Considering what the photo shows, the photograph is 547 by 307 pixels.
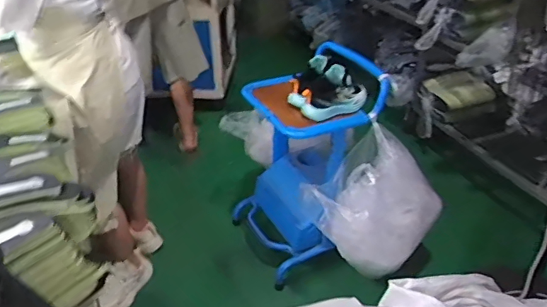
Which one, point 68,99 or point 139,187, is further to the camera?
point 139,187

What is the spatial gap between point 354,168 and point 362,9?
1.217 m

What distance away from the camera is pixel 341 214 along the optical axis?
1.290 metres

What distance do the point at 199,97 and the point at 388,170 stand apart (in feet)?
3.879

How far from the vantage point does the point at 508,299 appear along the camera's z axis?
45.95 inches

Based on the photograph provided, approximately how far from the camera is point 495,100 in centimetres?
184.5

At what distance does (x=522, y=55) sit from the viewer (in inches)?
53.99

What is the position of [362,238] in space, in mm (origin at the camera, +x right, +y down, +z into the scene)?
(234, 224, 1320)

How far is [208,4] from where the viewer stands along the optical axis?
221.0cm

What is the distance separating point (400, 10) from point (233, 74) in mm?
858

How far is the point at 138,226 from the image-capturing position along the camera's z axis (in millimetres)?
1651

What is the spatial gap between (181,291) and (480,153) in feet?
3.720

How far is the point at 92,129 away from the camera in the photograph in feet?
4.410

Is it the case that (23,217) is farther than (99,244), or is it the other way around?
(99,244)

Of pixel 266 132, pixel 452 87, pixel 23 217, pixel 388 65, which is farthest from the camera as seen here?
pixel 388 65

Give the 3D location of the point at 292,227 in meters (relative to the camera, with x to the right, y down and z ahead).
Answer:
(0.059, 0.226, 1.531)

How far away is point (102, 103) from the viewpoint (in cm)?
132.7

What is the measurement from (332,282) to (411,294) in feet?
1.531

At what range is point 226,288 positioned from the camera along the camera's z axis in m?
1.756

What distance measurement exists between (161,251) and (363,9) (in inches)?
56.58

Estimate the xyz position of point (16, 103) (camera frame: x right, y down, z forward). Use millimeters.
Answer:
(-486, -95, 949)

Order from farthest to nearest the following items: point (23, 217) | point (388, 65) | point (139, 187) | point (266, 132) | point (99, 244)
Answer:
point (388, 65) → point (266, 132) → point (139, 187) → point (99, 244) → point (23, 217)

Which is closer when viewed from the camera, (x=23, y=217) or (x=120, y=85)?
(x=23, y=217)
